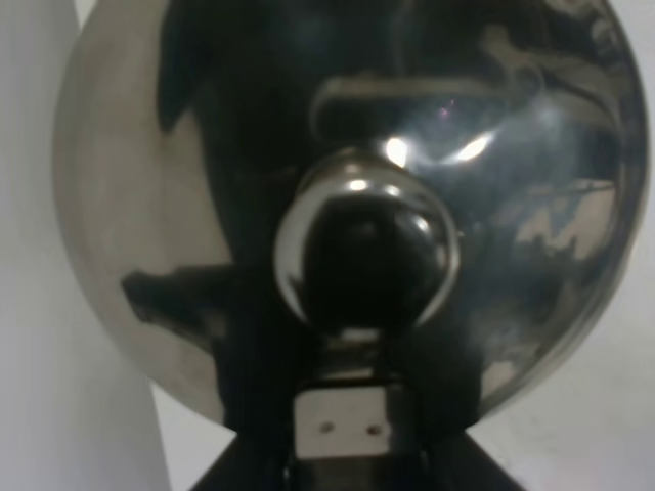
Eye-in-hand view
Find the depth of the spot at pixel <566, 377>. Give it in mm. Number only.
250
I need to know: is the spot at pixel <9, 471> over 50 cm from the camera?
Nope.
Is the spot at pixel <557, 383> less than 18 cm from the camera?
Nope.
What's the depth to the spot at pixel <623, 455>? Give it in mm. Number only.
249
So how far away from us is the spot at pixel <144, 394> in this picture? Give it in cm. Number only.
36.1
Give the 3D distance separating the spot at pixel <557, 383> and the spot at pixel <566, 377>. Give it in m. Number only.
0.004
